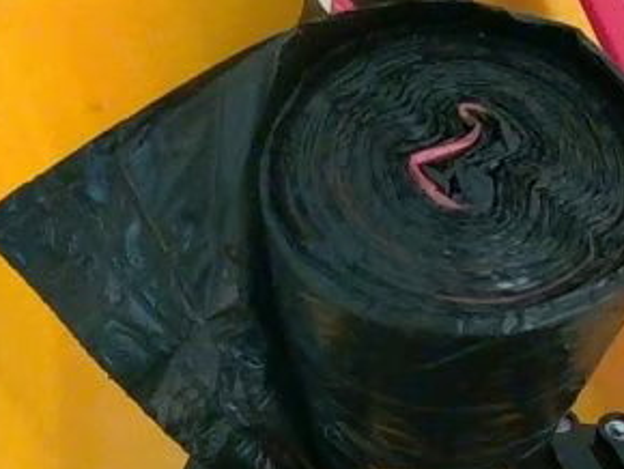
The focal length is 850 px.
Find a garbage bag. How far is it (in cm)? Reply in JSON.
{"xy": [356, 259], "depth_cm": 9.9}
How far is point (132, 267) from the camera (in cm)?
9.9
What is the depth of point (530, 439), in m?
0.125
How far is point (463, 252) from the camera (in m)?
0.100
